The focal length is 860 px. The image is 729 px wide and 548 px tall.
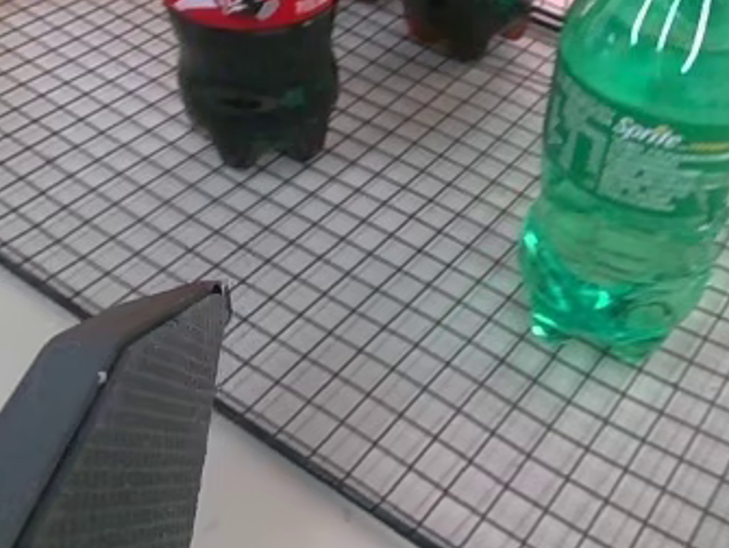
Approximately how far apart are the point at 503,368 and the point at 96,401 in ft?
0.730

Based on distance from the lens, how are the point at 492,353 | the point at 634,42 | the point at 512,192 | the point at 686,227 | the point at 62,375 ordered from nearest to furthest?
the point at 62,375
the point at 634,42
the point at 686,227
the point at 492,353
the point at 512,192

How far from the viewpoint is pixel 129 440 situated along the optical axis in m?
0.075

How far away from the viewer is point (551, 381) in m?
0.279

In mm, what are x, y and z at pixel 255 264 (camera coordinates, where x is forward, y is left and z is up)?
(313, 38, 4)

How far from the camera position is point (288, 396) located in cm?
27.3

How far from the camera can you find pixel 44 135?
36.2 cm

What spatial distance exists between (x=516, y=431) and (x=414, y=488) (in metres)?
0.038

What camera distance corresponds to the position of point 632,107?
0.210 m

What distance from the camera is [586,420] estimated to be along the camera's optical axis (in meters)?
0.268

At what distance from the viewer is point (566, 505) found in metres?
0.248

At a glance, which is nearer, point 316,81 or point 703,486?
point 703,486

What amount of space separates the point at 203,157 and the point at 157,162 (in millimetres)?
18

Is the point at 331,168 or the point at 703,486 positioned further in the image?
the point at 331,168

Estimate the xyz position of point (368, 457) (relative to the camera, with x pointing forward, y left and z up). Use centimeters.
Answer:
(25.8, -0.2, -5.4)

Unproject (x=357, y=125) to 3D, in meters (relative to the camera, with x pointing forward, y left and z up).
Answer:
(0.369, 0.002, 0.064)

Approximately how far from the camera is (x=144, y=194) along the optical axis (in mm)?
338

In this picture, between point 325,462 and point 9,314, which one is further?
point 9,314

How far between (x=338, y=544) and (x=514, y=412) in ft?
0.229

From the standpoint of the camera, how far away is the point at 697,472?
25.5cm

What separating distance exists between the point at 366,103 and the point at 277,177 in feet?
0.202

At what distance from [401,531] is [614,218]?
0.106m

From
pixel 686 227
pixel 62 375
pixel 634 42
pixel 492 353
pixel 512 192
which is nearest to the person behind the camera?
pixel 62 375
